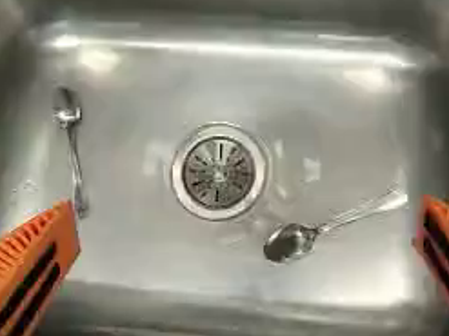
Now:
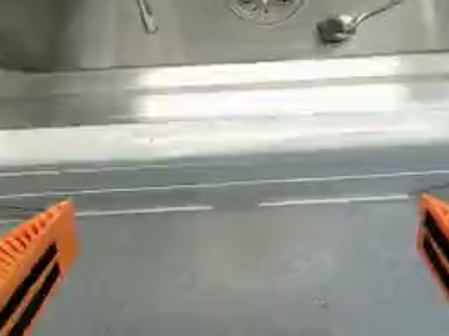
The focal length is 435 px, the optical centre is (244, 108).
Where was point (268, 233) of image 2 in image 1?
hidden
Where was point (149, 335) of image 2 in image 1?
out of view
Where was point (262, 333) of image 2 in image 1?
out of view
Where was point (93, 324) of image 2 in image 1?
out of view
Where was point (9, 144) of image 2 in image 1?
out of view
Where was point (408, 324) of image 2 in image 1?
out of view
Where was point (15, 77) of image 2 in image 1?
out of view
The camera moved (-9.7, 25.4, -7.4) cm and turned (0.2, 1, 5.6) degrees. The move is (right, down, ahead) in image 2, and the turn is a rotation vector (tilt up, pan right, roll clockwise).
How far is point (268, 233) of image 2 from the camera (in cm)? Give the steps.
In image 1: hidden, so can't triangulate
Depth by eye ≈ 114.9 cm
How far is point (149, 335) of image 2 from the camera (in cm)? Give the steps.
In image 1: out of view, so can't triangulate
Depth by eye ≈ 109.4 cm
